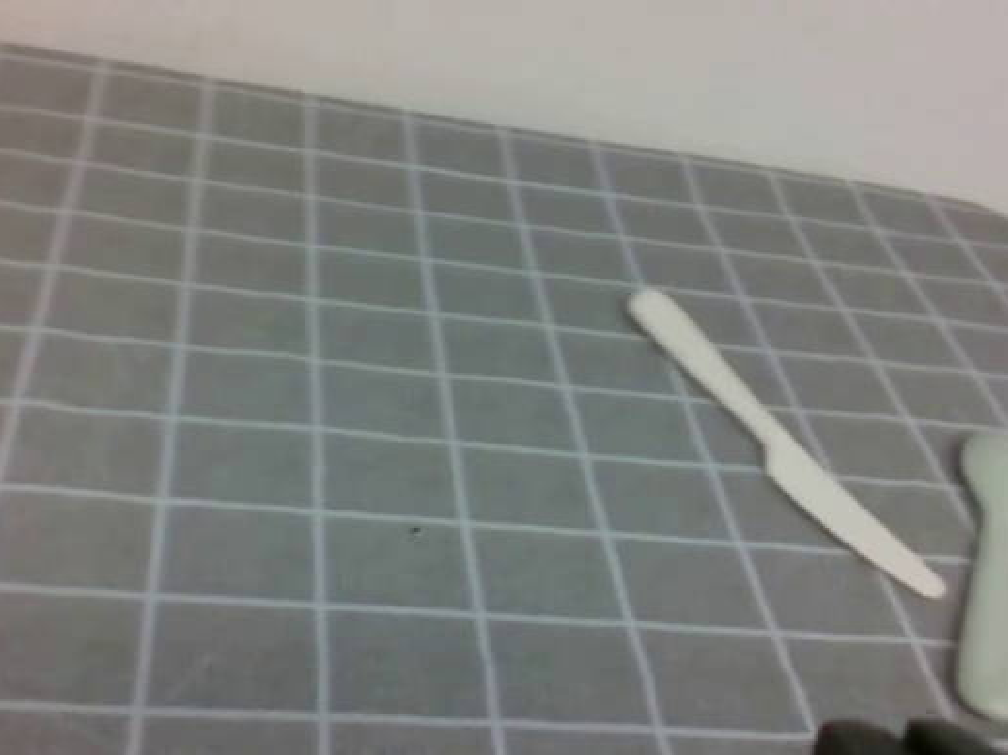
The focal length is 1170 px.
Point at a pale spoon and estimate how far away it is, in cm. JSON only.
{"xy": [995, 583], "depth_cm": 45.0}
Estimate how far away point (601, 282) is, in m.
0.538
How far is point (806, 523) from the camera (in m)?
0.454
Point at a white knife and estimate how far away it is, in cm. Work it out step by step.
Position in the image: (777, 441)
Endpoints: (632, 295), (917, 592)
Span in pixels = sqrt((917 - 632)^2 + (592 - 295)^2) = 412 px
Actual span: about 17.4 cm
Depth = focal length * actual span / span in pixels = 1170 * 17.4 / 412 = 49.4 cm
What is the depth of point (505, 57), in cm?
59.5
